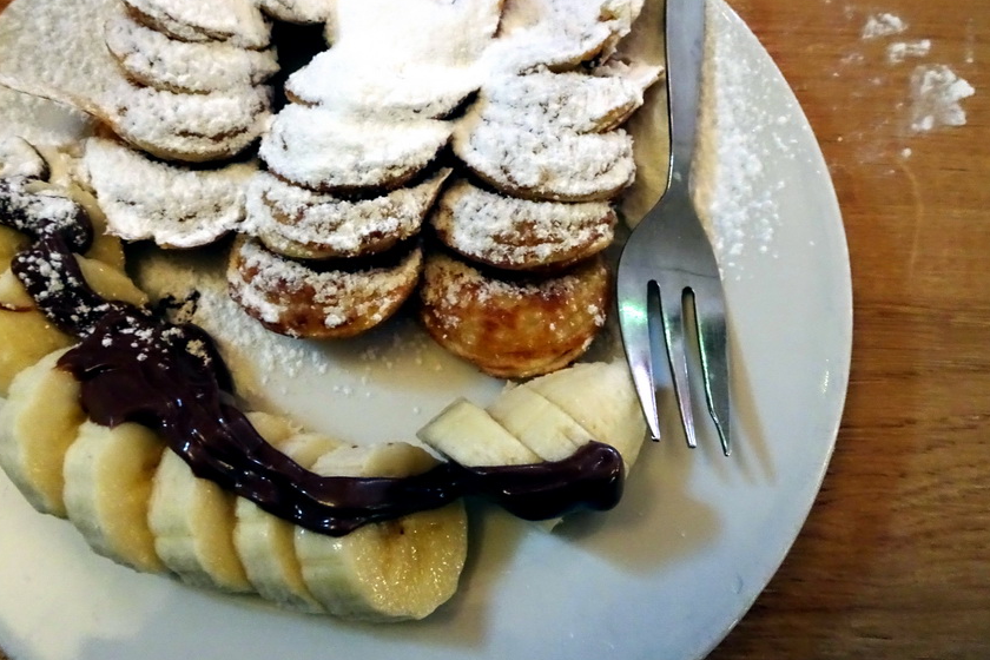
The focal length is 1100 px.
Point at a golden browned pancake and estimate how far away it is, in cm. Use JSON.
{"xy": [318, 289], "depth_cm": 27.3}
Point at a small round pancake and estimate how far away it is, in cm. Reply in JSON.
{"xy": [334, 217], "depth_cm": 26.5}
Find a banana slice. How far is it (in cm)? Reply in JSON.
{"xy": [385, 548], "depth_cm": 24.6}
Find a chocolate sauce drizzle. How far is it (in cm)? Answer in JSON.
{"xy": [205, 402], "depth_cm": 25.3}
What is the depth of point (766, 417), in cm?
26.4
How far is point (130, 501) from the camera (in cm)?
25.1
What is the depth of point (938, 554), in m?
0.280
